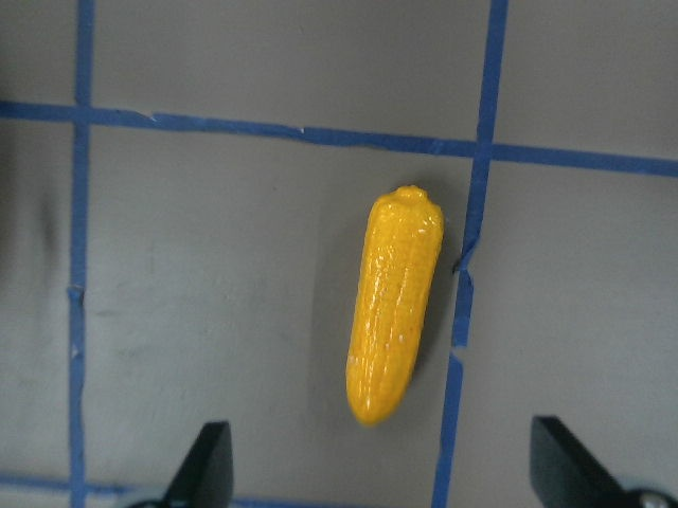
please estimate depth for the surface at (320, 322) 11.8 in
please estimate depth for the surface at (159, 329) 11.9 in
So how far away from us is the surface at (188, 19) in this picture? 10.8 in
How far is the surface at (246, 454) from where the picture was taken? 12.4 in
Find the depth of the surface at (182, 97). 11.1 in
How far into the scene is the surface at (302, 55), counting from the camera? 10.9 in
